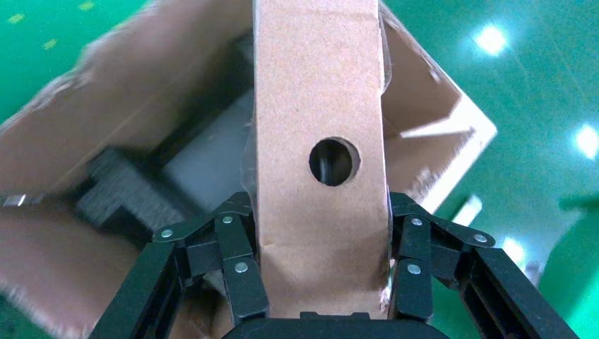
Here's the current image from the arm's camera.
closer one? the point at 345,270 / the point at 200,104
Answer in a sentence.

The point at 345,270 is nearer.

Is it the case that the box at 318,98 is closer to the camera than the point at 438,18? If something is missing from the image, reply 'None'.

yep

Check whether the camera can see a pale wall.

nope

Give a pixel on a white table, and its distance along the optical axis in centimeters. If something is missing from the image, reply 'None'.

None

